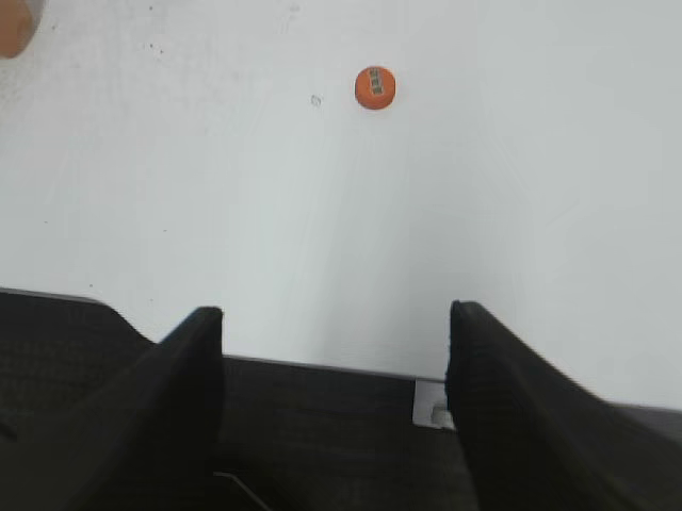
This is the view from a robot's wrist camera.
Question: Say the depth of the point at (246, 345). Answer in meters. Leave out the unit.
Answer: 0.316

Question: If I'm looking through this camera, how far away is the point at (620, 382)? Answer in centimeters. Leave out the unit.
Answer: 31.3

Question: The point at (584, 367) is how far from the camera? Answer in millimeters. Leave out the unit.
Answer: 316

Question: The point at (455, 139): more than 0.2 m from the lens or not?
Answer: Yes

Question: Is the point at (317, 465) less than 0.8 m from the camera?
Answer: No

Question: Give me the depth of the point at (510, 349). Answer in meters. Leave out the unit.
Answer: 0.095

